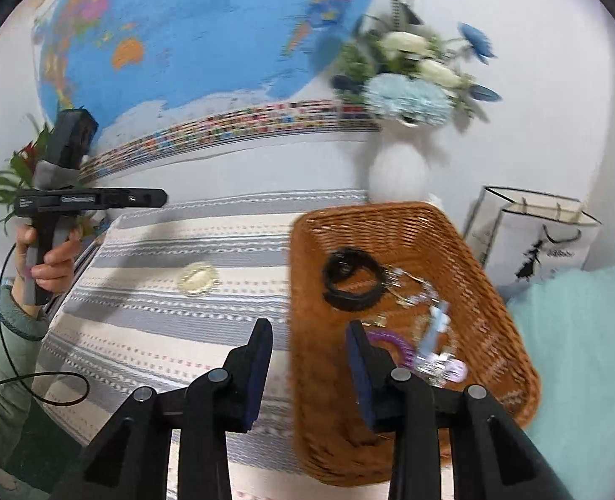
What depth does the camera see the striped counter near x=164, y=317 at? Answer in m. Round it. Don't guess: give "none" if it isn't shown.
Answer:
0.30 m
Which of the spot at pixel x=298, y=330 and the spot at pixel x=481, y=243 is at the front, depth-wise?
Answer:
the spot at pixel x=298, y=330
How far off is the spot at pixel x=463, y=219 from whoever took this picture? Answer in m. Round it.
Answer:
0.46 m
